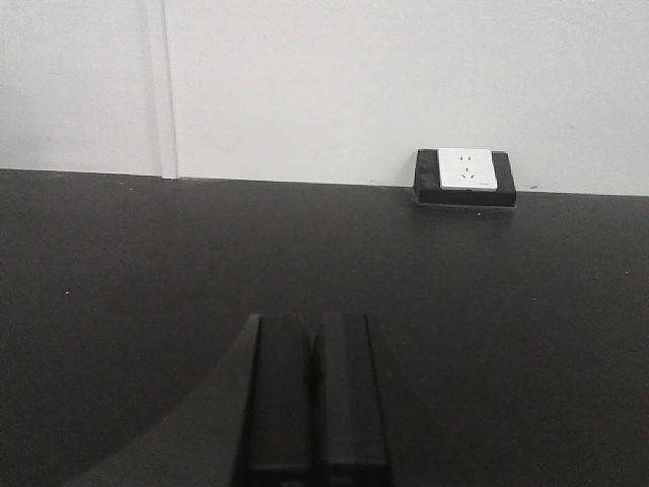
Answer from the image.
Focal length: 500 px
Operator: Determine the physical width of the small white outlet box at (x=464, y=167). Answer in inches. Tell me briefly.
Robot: About 3.3 inches.
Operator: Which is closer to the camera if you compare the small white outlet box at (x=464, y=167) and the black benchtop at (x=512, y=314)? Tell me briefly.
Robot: Looks like the black benchtop.
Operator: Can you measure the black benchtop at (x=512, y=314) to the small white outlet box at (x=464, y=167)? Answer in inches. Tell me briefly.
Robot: They're about 14.1 inches apart.
